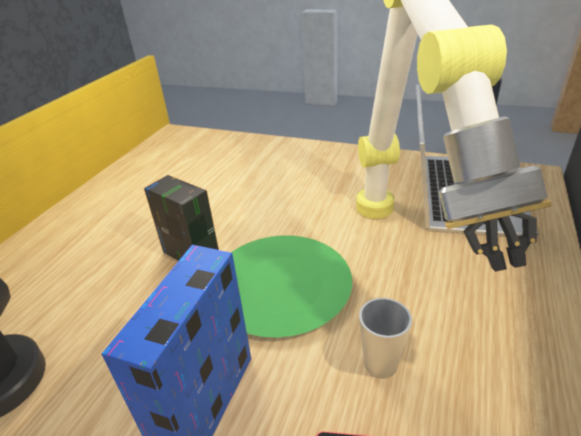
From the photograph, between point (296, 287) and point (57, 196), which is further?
point (57, 196)

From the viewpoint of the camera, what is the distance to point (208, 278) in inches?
19.79

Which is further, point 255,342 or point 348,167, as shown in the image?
point 348,167

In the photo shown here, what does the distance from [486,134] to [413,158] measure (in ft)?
2.37

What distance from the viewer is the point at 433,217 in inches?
35.50

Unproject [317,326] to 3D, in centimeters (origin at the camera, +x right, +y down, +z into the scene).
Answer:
(4.2, 17.1, 68.7)

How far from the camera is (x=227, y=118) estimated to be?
354.5cm

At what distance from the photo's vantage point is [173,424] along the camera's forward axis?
465 millimetres

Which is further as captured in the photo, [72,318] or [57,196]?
[57,196]

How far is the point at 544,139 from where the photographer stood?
9.583 ft

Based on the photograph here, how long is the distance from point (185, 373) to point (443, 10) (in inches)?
19.38

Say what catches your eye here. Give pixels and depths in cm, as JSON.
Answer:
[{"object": "plate", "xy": [290, 285], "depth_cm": 78.0}, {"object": "box", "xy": [181, 216], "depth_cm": 76.0}]

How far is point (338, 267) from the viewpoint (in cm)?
79.7

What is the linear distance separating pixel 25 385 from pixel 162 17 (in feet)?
13.09

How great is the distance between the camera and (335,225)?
0.92 meters

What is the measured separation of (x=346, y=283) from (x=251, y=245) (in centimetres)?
21.1

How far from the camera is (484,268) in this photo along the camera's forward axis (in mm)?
790

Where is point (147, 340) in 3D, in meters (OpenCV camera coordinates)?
(-0.143, 0.122, 0.435)
